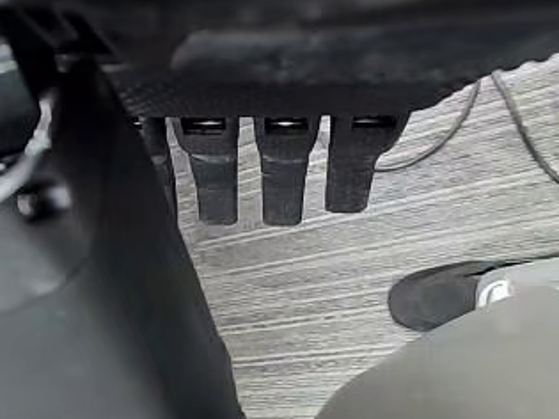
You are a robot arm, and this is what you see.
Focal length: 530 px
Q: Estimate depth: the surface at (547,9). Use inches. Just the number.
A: 2.3
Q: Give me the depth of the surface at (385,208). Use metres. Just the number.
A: 0.613
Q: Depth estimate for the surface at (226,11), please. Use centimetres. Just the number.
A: 5.2
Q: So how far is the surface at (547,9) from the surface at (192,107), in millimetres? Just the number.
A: 56
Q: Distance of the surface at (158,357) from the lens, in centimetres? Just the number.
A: 6.3
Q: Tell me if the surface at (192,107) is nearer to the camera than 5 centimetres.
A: nope
